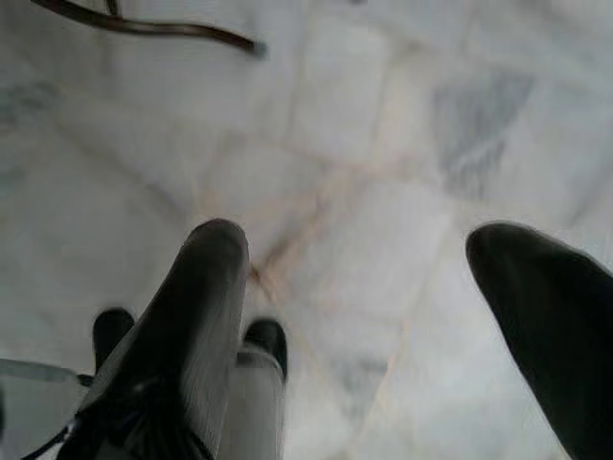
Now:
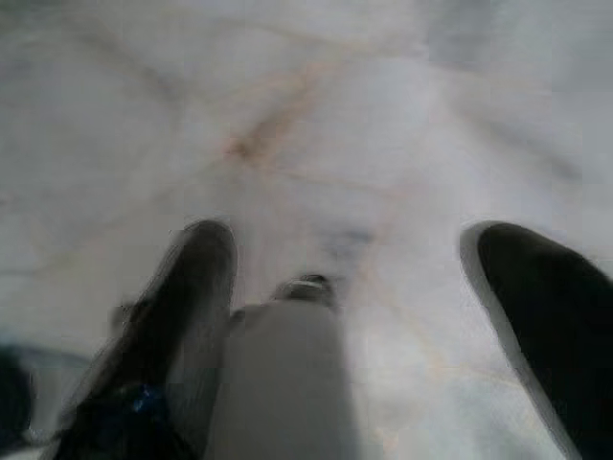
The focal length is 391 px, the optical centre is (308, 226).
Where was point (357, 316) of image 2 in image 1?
[373, 450]
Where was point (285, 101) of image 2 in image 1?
[298, 223]
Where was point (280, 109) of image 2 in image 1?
[292, 232]
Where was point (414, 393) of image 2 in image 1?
out of view
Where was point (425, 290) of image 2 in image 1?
[440, 422]
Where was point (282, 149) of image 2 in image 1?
[295, 275]
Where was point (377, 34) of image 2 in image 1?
[390, 158]
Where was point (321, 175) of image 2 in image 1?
[335, 303]
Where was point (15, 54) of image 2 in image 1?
out of view
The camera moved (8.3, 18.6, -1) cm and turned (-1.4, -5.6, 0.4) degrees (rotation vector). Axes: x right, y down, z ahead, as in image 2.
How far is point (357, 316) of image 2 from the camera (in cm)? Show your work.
Same point in image 1: (373, 450)
Lens distortion: small
Corrected for the turn = (373, 450) rotated by (1.4, 5.6, -0.4) degrees = (413, 442)
Disparity in y = 442 - 316 = 126 px
Pixels from centre = 442 - 226 = 216 px
Depth = (focal length * move down - pixels from centre * move ahead) / disparity = (391 * 18.6 - 216 * (-1)) / 126 = (7272.6 - (-216)) / 126 = 7488.6 / 126 = 59.4 cm
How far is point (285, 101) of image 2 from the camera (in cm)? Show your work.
Same point in image 1: (298, 223)
Lens distortion: small
Corrected for the turn = (298, 223) rotated by (1.4, 5.6, -0.4) degrees = (336, 213)
Disparity in y = 213 - 101 = 112 px
Pixels from centre = 213 - 226 = -13 px
Depth = (focal length * move down - pixels from centre * move ahead) / disparity = (391 * 18.6 - (-13) * (-1)) / 112 = (7272.6 - 13) / 112 = 7259.6 / 112 = 64.8 cm
